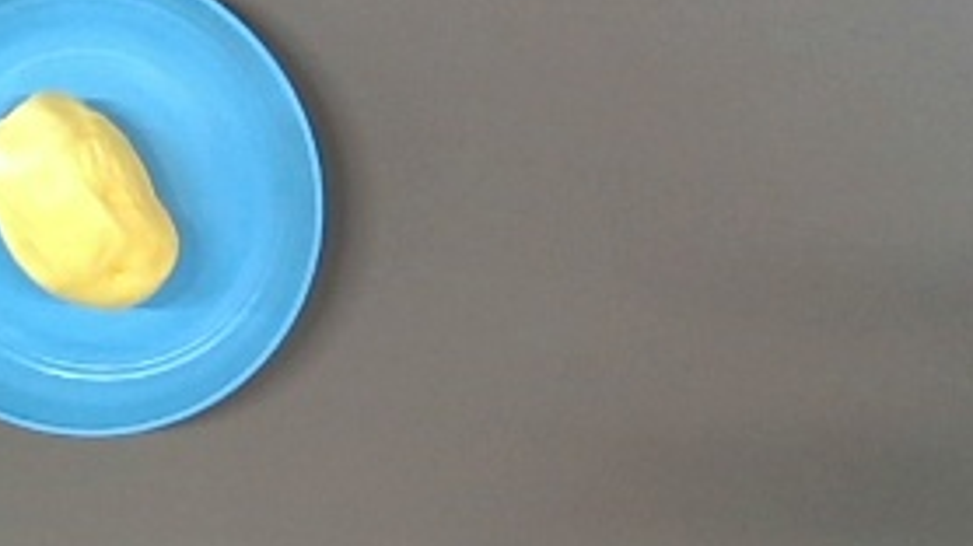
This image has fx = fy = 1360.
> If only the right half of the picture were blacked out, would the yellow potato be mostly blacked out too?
No.
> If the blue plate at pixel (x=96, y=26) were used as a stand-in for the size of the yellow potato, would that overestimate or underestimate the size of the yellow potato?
Overestimate.
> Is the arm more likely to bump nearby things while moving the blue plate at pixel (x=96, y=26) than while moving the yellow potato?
Yes.
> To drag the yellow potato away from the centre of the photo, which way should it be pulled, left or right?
Left.
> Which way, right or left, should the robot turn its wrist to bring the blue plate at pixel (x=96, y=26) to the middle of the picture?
Left.
